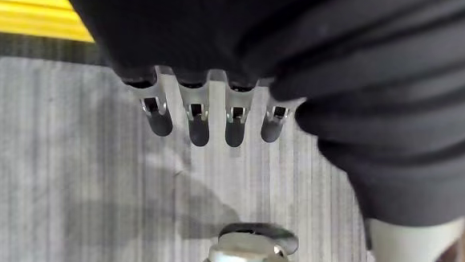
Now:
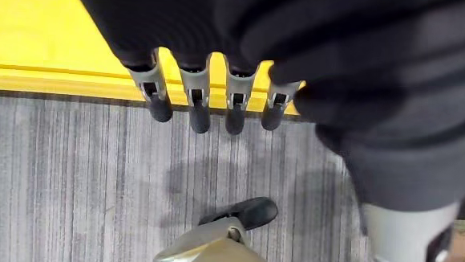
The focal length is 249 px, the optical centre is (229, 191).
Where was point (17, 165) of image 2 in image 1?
[77, 107]
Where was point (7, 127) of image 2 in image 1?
[64, 66]
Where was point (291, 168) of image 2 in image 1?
hidden
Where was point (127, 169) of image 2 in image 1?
hidden
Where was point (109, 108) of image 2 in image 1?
hidden
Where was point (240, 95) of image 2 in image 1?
on the gripper
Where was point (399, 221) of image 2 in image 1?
on the gripper
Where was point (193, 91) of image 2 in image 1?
on the gripper
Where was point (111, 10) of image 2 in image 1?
on the gripper
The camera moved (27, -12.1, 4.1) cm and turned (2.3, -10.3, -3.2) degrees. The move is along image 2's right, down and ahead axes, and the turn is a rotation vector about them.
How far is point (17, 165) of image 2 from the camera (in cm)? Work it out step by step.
Same point in image 1: (77, 107)
Lens distortion: small
Without the rotation = (77, 107) rotated by (-2.3, 10.3, 3.2) degrees = (138, 118)
Parallax in x = 138 - 17 = 121 px
Pixels from centre = 138 - 229 = -91 px
Depth = (focal length * move right - pixels from centre * move ahead) / parallax = (249 * 27 - (-91) * 4.1) / 121 = (6723 - (-373.1)) / 121 = 7096.1 / 121 = 58.6 cm
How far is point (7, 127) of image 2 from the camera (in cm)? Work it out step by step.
Same point in image 1: (64, 66)
Lens distortion: small
Without the rotation = (64, 66) rotated by (-2.3, 10.3, 3.2) degrees = (130, 82)
Parallax in x = 130 - 7 = 123 px
Pixels from centre = 130 - 229 = -99 px
Depth = (focal length * move right - pixels from centre * move ahead) / parallax = (249 * 27 - (-99) * 4.1) / 123 = (6723 - (-405.9)) / 123 = 7128.9 / 123 = 58.0 cm
